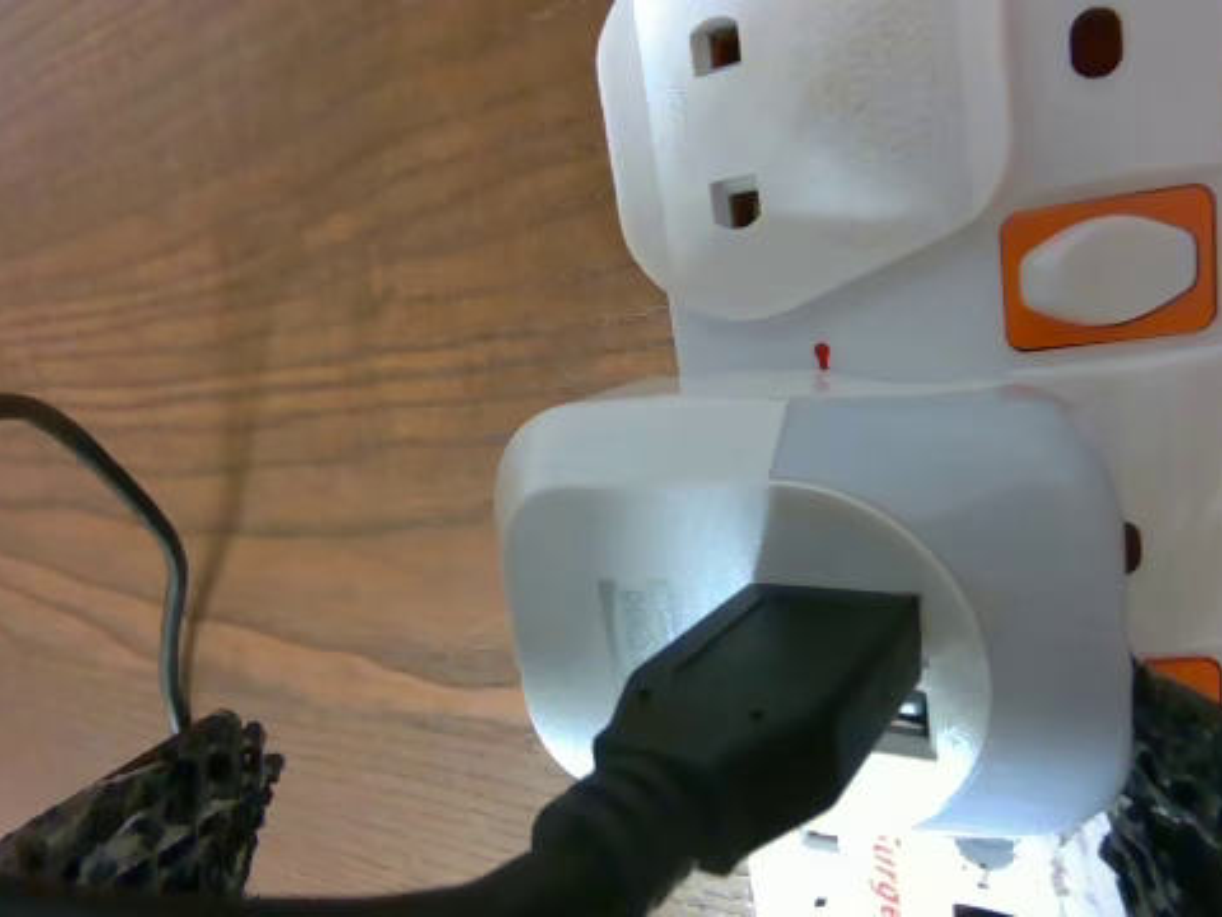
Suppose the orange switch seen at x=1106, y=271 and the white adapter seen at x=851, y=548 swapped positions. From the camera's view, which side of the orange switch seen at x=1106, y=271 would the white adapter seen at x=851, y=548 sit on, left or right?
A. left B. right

B. right

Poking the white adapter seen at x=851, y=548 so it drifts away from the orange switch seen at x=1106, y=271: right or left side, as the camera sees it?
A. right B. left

A. right

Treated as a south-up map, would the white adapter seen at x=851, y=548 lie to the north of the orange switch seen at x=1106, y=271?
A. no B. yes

B. yes

